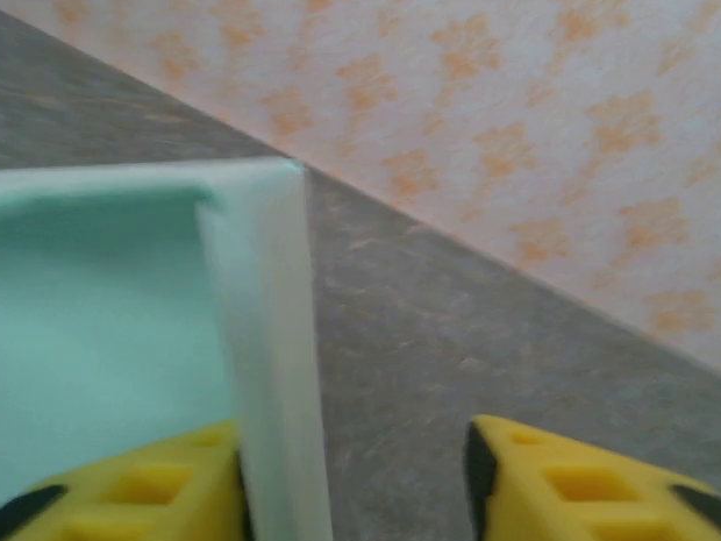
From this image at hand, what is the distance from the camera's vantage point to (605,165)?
383mm

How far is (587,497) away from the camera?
7.2 cm

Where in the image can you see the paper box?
(262, 340)

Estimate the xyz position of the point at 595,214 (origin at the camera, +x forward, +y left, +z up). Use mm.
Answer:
(407, -213, 51)

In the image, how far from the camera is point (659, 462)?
324 mm

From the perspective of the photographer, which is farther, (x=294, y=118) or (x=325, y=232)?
(x=294, y=118)

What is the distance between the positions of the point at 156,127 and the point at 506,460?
459 mm

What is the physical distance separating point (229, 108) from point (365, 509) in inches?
16.39

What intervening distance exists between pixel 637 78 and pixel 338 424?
338 millimetres

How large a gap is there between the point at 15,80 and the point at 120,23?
0.13 m

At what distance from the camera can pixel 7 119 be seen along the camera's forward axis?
376mm

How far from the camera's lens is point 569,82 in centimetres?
36.2

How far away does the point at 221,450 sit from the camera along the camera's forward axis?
75 millimetres

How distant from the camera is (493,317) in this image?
38.8 centimetres

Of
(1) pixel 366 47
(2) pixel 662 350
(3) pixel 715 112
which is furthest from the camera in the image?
(2) pixel 662 350

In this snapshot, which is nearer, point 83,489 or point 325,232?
point 83,489

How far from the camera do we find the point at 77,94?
17.15 inches

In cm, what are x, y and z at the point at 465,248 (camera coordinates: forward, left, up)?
(45.5, -10.6, 2.2)
